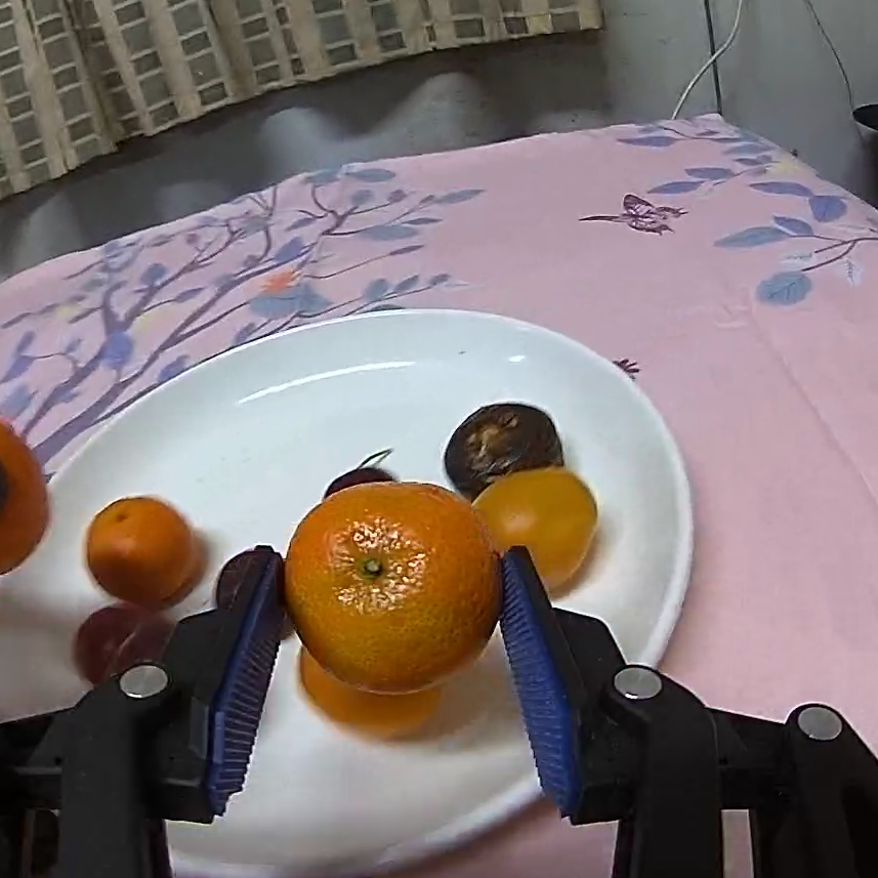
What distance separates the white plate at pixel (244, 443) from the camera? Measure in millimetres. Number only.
292
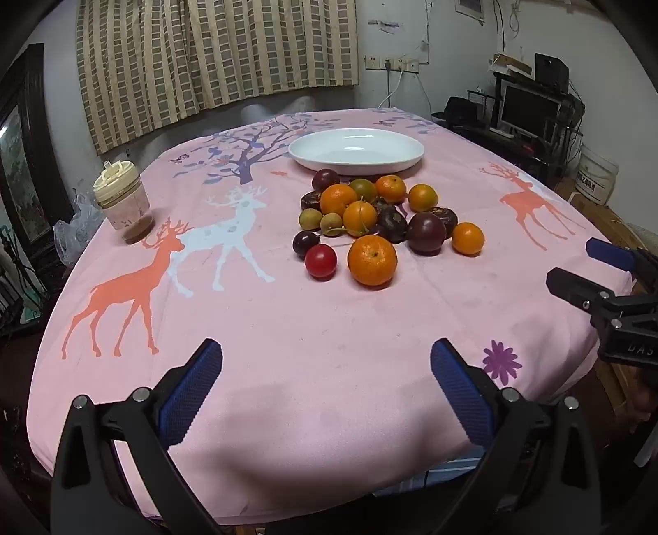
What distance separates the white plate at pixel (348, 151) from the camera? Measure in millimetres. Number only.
479
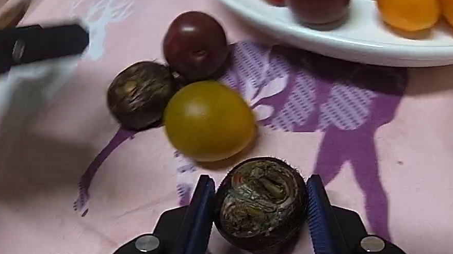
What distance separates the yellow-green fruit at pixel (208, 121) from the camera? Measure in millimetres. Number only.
129
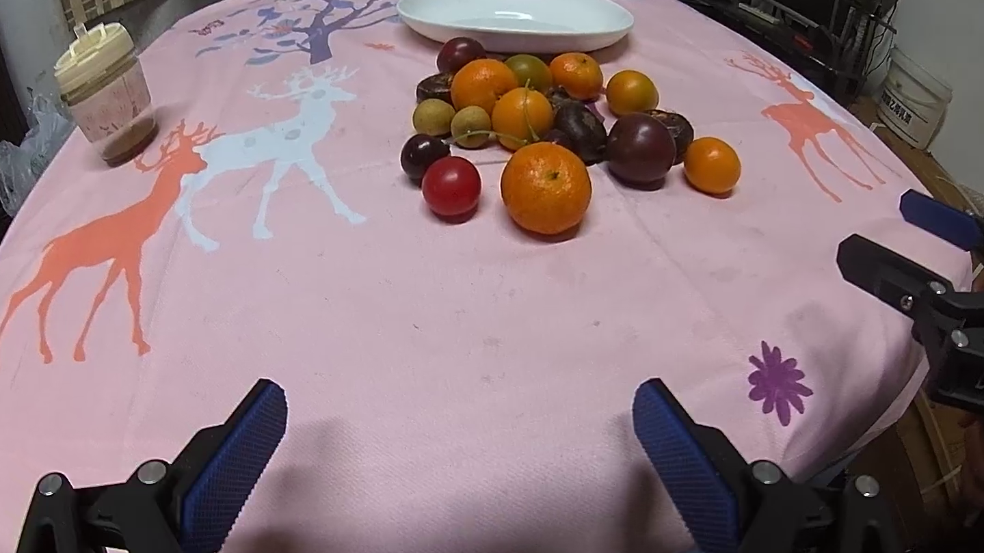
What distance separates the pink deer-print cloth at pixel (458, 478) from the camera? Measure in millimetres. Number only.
126
